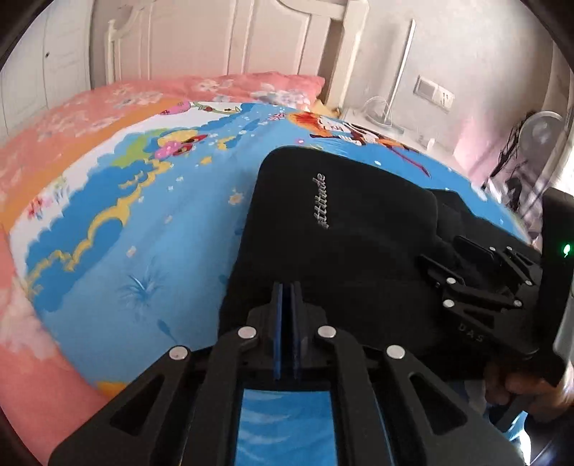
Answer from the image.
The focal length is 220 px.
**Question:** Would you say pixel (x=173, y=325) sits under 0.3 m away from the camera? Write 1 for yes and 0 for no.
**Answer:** 1

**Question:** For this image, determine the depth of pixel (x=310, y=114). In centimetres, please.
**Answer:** 46.8 cm.

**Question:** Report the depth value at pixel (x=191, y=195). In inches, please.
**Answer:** Roughly 8.9 in from the viewpoint.

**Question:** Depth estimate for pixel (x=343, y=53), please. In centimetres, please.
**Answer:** Approximately 56.5 cm.

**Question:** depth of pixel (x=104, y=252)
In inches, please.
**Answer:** It's about 6.3 in away.

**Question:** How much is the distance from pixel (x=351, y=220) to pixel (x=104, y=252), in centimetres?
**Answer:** It's about 23.4 cm.

